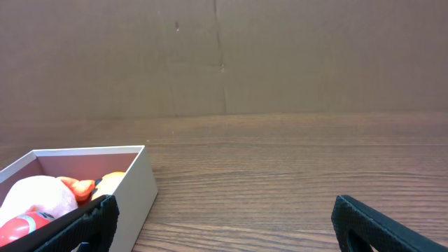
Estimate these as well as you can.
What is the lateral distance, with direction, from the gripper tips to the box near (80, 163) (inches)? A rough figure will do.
9 to the left
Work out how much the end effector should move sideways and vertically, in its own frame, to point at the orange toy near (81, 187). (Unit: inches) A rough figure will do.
9 to the left; 6 down
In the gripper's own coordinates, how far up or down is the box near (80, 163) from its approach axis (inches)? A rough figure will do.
5 down
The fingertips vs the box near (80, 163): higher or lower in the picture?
lower
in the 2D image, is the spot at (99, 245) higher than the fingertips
no
